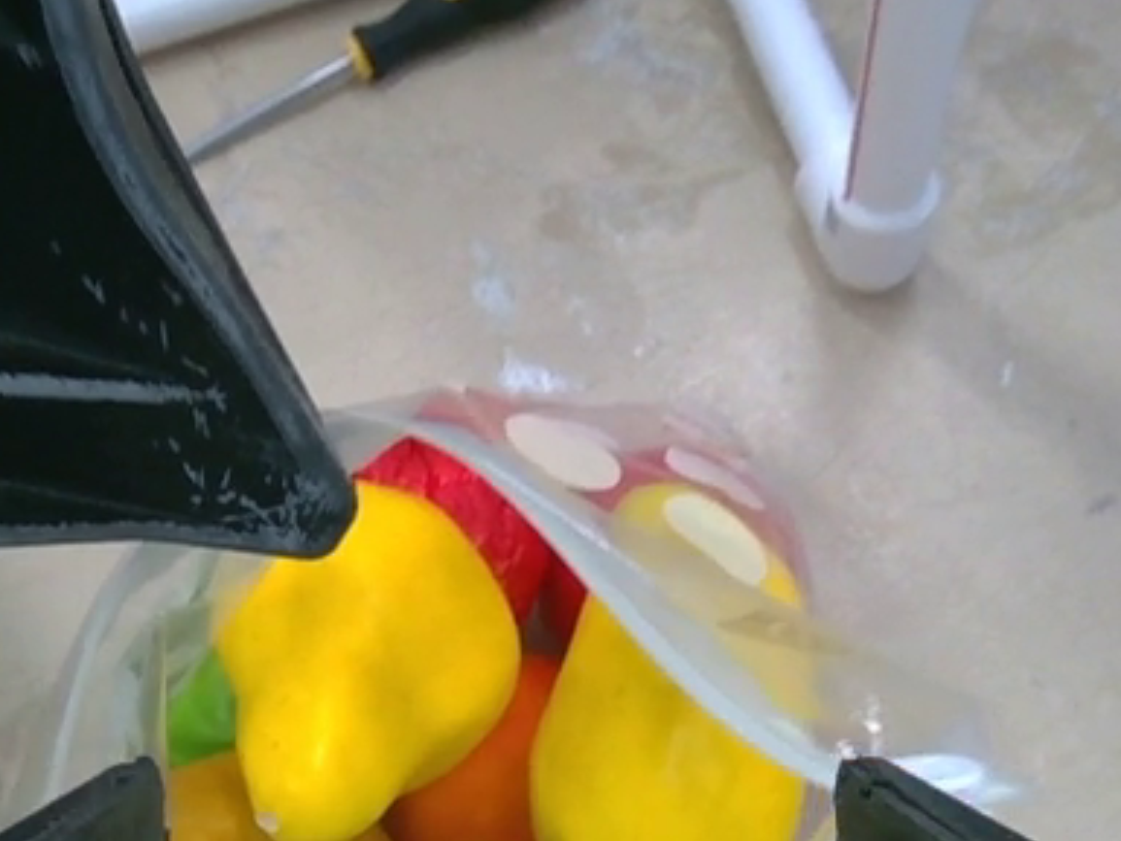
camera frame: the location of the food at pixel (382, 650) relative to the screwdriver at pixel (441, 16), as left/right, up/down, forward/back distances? Left: 0.0 inches, down: 8.9 inches and back: 8.2 inches
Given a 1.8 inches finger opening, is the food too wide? Yes
